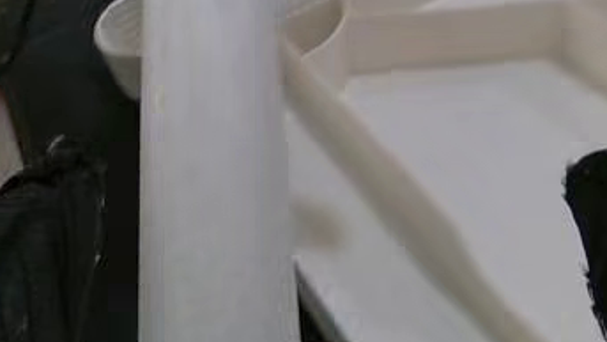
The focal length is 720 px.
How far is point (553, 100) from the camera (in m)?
0.30
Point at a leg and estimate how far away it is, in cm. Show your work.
Location: (216, 222)
Opposite edges: (140, 165), (287, 165)
Apparent size = 287 - 140 = 147 px
Physical size: about 3.0 cm
Distance = focal length * physical size / apparent size = 720 * 3.0 / 147 = 14.7 cm
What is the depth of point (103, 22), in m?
0.34
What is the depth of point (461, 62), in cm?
32.6
